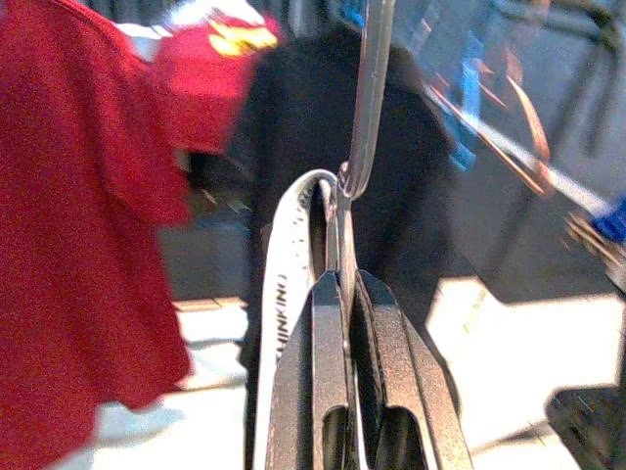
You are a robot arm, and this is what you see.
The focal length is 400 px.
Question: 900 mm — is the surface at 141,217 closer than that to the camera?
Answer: Yes

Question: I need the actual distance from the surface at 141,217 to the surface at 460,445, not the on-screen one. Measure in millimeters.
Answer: Best guess: 601 mm.

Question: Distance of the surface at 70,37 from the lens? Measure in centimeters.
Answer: I'd say 44.0 cm.

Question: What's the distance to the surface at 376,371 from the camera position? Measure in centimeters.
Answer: I'd say 7.2 cm.

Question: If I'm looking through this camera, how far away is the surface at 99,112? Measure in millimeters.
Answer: Close to 486 mm.

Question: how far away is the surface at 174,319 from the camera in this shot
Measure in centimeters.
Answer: That's 74.1 cm.

